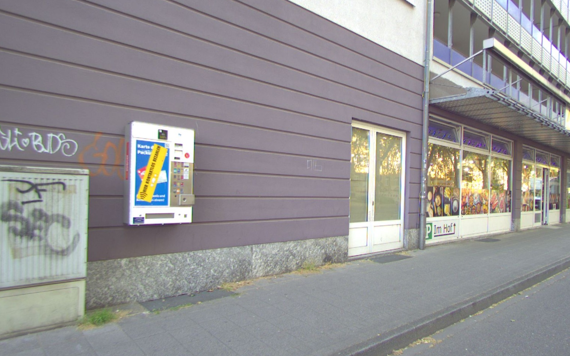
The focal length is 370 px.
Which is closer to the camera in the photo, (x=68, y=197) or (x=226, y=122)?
(x=68, y=197)

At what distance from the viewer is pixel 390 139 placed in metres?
7.60

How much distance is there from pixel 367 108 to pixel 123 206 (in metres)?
4.46

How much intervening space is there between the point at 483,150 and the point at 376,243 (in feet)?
18.0

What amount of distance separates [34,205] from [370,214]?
17.6 feet

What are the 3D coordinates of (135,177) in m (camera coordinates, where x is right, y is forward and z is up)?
(-1.51, 3.90, 0.01)

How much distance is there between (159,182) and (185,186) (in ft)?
0.96

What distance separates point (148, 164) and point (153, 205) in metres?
0.42

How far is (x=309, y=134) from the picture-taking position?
19.2 feet

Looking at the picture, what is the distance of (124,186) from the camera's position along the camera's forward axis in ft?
13.5

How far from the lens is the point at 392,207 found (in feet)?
24.8

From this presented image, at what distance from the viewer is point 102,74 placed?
3980 millimetres

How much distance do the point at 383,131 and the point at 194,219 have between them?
4344mm

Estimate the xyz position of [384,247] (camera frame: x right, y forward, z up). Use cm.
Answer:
(199, 733, -134)

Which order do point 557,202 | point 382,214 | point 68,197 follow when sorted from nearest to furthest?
point 68,197 → point 382,214 → point 557,202

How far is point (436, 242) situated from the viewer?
8.42 metres

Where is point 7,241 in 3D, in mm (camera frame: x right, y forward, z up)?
(-2256, 3172, -500)

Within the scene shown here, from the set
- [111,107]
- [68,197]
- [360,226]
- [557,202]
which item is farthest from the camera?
[557,202]

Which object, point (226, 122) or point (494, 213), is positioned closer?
point (226, 122)

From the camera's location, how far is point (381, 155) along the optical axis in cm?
733

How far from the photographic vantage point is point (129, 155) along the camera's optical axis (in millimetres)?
4050

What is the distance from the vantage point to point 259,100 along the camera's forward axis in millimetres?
5239

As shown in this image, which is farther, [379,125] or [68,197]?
[379,125]
